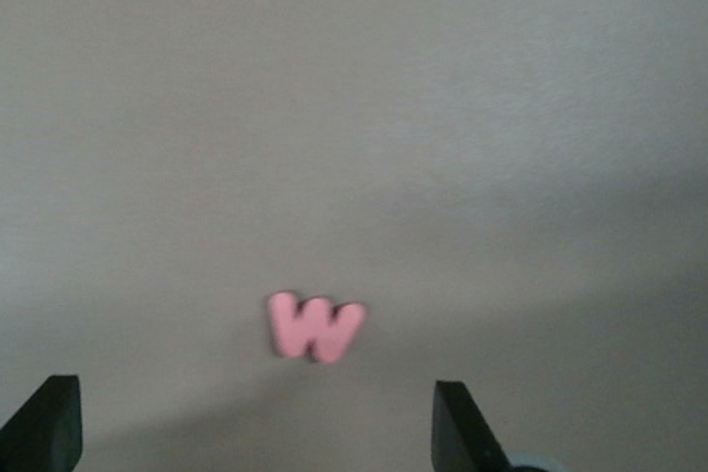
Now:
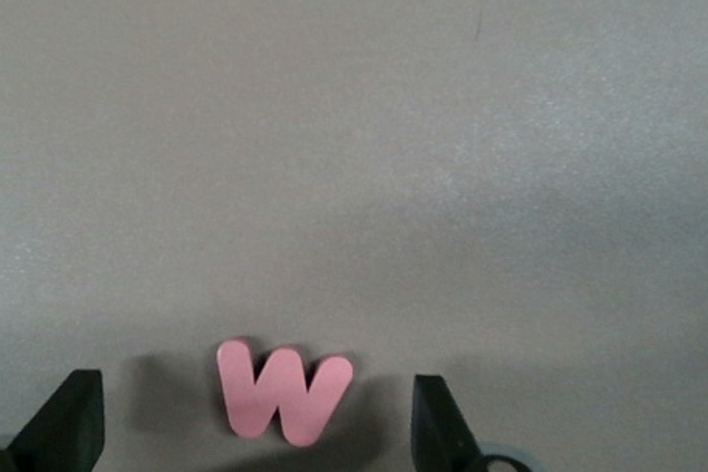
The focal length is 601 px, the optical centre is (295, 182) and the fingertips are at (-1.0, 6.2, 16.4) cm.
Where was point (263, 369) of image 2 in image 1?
[300, 312]
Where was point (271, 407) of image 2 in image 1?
[305, 338]
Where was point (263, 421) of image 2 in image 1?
[300, 347]
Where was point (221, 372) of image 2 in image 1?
[271, 313]
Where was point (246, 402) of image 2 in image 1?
[288, 334]
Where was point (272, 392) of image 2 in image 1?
[307, 327]
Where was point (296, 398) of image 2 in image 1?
[323, 332]
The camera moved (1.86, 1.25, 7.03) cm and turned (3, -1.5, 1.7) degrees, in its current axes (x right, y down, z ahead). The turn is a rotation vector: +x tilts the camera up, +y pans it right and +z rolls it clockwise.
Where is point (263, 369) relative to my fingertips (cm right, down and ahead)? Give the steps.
Same point in image 1: (300, 312)
Lens distortion: small
Corrected for the turn = (300, 312) rotated by (-3, 1.5, -1.7) degrees = (320, 345)
Parallax in x = 320 - 263 = 57 px
Pixels from centre = 320 - 295 = 25 px
Depth = (focal length * move right - pixels from centre * move ahead) / parallax = (601 * 1.86 - 25 * 7.03) / 57 = (1117.86 - 175.75) / 57 = 942.11 / 57 = 16.5 cm
Right of the camera = (x - centre x) * depth / focal length = (263 - 295) * 16.5 / 601 = -0.9 cm
Down from the camera = (y - centre y) * depth / focal length = (369 - 182) * 16.5 / 601 = 5.1 cm
From the fingertips = (right, down, depth) - fingertips = (-0.9, 5.1, 16.5) - (-1.0, 6.2, 16.4) = (0.1, -1.1, 0.1) cm
Is that point where the fingertips would close? maybe
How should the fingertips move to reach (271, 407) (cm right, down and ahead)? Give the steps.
Same point in image 1: (305, 338)
Lens distortion: small
Corrected for the turn = (305, 338) rotated by (-3, 1.5, -1.7) degrees = (326, 372)
Parallax in x = 326 - 271 = 55 px
Pixels from centre = 326 - 295 = 31 px
Depth = (focal length * move right - pixels from centre * move ahead) / parallax = (601 * 1.86 - 31 * 7.03) / 55 = (1117.86 - 217.93) / 55 = 899.93 / 55 = 16.4 cm
Right of the camera = (x - centre x) * depth / focal length = (271 - 295) * 16.4 / 601 = -0.7 cm
Down from the camera = (y - centre y) * depth / focal length = (407 - 182) * 16.4 / 601 = 6.1 cm
From the fingertips = (right, down, depth) - fingertips = (-0.7, 6.1, 16.4) - (-1.0, 6.2, 16.4) = (0.3, -0.1, 0.0) cm
Is that point where the fingertips would close? yes
